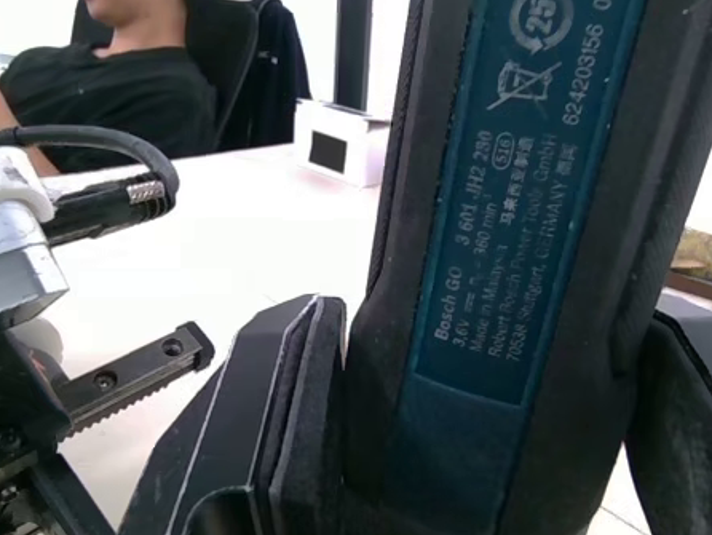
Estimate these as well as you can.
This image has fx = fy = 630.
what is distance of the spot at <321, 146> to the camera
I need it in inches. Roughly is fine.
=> 27 inches.
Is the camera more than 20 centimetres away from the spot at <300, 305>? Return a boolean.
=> false
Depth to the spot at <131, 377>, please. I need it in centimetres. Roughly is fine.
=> Depth: 18 centimetres.
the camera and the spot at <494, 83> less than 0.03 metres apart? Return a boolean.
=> false
